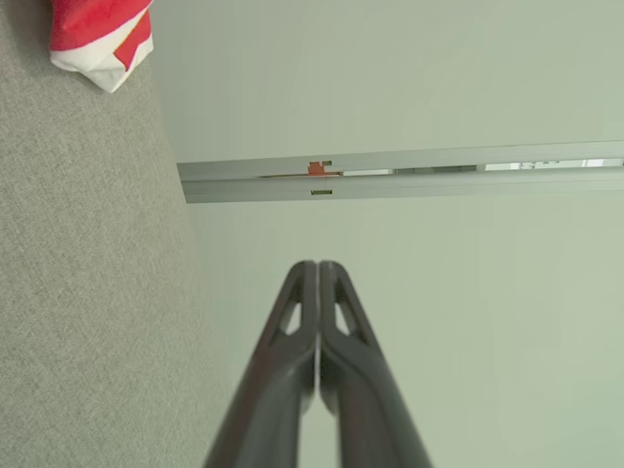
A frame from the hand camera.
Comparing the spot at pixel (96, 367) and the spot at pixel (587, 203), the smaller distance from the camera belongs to the spot at pixel (96, 367).
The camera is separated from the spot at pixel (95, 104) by 275 millimetres.
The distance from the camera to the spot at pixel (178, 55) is 664 millimetres.
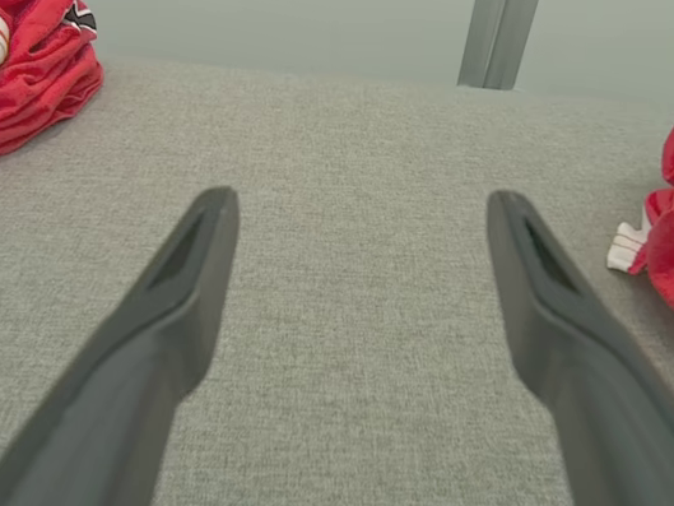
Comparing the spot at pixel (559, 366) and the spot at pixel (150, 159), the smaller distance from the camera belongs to the spot at pixel (559, 366).
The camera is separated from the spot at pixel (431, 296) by 269 millimetres.
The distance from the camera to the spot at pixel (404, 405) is 230 millimetres.
